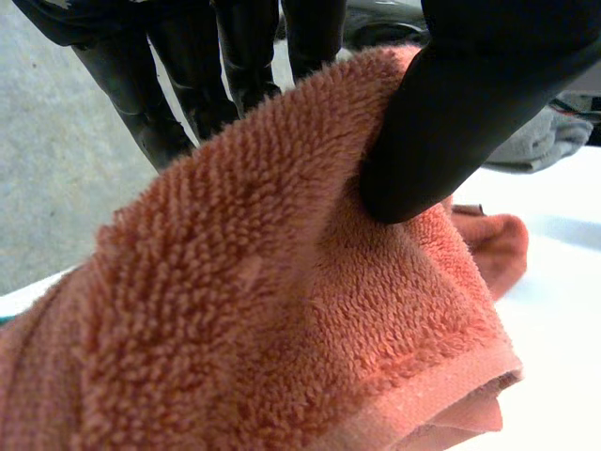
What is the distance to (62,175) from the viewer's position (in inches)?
23.94

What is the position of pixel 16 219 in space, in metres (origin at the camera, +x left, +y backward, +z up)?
(0.461, -0.591, 0.015)

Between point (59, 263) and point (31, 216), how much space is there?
94 mm

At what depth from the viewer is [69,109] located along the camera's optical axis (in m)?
0.59

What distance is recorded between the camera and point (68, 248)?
64.6 centimetres

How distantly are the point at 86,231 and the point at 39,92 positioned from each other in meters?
0.23

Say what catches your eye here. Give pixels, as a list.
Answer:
- towel (283, 311)

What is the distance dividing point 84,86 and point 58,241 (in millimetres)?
266

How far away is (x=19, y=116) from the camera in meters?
0.56

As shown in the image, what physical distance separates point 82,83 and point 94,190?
176mm

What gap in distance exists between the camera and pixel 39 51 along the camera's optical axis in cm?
54.5

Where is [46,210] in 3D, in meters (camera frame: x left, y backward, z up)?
(0.426, -0.610, 0.030)

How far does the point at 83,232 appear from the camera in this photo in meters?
0.65

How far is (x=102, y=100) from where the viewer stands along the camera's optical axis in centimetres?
60.8

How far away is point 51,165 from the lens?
1.955 ft
